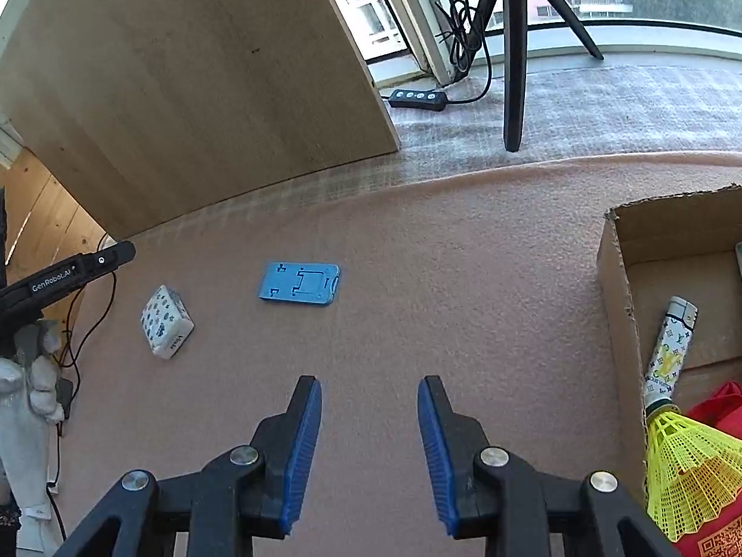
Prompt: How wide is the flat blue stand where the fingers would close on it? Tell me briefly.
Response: 0.04 m or so.

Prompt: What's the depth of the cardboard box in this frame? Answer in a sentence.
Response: It's 0.18 m away.

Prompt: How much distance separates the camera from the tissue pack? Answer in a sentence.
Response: It's roughly 0.35 m from the lens.

